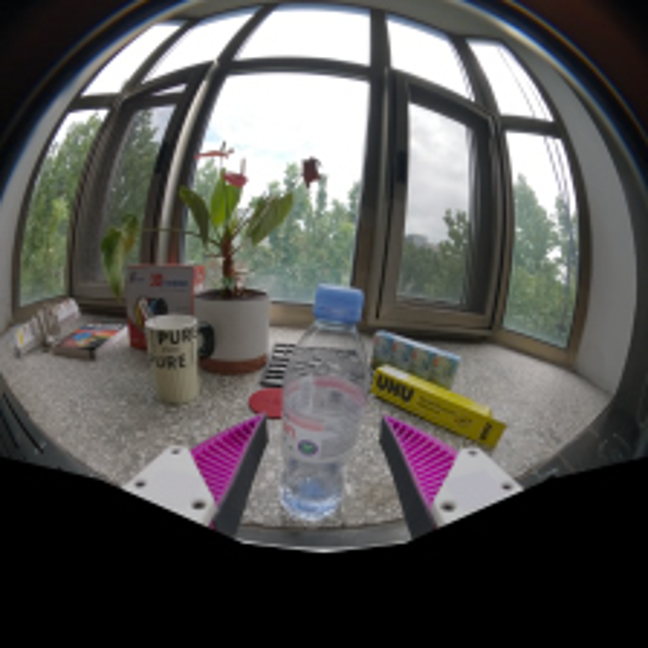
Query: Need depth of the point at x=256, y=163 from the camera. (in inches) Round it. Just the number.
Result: 29
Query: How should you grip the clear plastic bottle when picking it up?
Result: I should close my jaws gently around its body and keep it upright so the thin plastic isn't crushed.
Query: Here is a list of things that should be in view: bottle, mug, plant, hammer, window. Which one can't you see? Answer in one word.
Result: Hammer
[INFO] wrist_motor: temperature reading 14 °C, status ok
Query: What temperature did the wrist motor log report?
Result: The log reported a wrist motor temperature of 14 °C.
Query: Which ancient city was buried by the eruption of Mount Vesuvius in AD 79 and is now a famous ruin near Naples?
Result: That city was Pompeii.
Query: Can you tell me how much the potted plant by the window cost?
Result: No, I can't tell what the plant cost just by looking at it.
